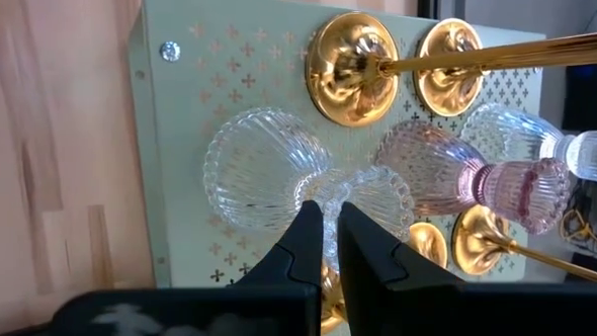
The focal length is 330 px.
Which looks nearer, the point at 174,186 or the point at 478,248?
the point at 174,186

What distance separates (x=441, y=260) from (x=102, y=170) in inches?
10.82

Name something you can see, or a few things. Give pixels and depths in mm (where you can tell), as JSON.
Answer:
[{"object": "clear holder", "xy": [269, 181]}, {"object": "crowded gold holders", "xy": [350, 80], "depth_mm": 186}]

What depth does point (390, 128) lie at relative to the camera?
0.729ft

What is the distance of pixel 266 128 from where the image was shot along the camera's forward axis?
16.1cm

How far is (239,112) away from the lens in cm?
17.2

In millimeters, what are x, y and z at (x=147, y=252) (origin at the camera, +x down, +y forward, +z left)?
(72, 284, 130)

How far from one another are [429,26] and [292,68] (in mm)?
108

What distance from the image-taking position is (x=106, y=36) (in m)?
0.27

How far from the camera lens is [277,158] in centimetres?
15.7

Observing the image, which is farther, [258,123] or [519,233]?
[519,233]

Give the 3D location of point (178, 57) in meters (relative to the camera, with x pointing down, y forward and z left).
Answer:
(-0.053, 0.156, 0.057)

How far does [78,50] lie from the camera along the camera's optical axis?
25.9 cm

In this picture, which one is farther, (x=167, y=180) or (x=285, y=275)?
(x=167, y=180)

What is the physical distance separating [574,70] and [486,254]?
246.7 centimetres

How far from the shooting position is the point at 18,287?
0.25m

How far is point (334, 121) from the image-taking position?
0.20m

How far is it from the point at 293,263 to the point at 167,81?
0.12m
